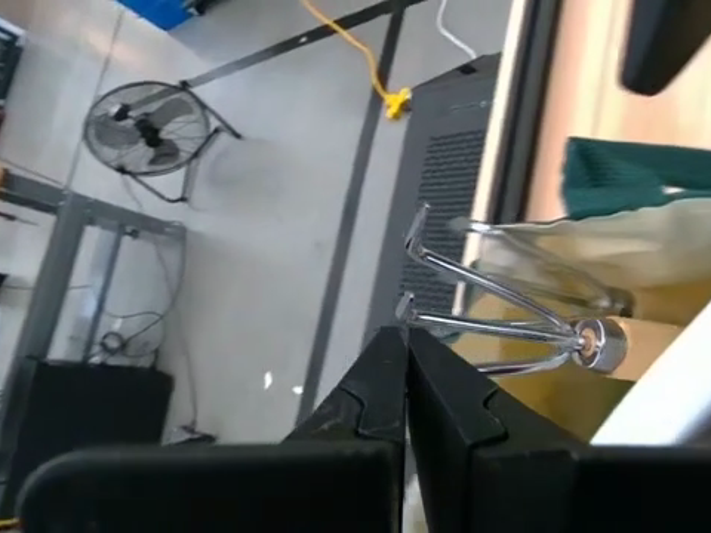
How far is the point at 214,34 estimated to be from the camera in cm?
293.3

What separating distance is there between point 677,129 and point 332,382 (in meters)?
1.36

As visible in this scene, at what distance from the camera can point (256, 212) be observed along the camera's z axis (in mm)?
2076

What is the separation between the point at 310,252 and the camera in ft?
5.79

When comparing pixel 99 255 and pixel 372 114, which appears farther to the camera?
pixel 99 255

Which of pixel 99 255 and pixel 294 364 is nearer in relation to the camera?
pixel 294 364

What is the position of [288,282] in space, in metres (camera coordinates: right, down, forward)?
(-0.252, 0.059, 1.809)

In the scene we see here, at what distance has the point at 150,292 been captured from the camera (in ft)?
8.31

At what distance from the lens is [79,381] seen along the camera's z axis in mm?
1911

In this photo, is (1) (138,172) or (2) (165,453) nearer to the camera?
(2) (165,453)

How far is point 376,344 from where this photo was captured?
95 millimetres

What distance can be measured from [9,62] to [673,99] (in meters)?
6.44

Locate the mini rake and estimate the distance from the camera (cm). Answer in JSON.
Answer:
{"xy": [600, 345], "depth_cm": 12.5}

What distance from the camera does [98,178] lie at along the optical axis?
3.45m

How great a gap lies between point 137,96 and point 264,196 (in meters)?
0.78

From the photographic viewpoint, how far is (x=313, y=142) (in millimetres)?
1930

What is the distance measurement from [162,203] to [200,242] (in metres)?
0.56

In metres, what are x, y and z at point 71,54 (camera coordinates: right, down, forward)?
(-2.752, -2.062, 4.663)
